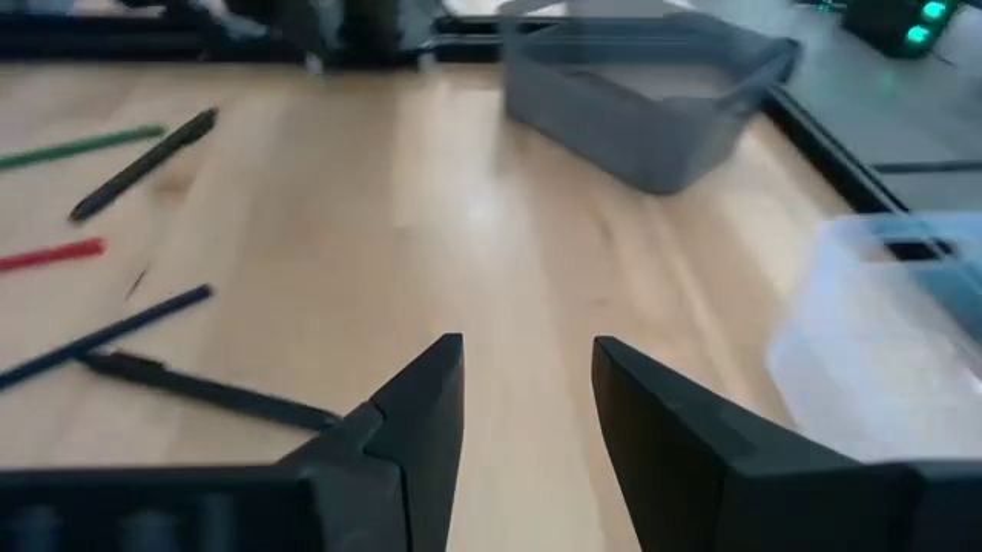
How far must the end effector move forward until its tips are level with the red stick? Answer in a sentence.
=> Along where the gripper points, the separation between its tips and the red stick is 0.190 meters.
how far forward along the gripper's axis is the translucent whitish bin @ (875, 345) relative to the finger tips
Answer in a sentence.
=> Projected onto the approach axis, the distance from the fingertips to the translucent whitish bin @ (875, 345) comes to 0.144 meters.
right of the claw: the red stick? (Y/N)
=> N.
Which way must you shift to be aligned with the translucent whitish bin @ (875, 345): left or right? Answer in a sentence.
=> For alignment with the translucent whitish bin @ (875, 345), the direction of travel is right.
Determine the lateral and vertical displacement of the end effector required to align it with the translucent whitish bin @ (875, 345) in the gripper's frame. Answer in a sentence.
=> The sideways and vertical offset from the gripper's axis to the translucent whitish bin @ (875, 345) is 0.202 meters right and 0.078 meters down.
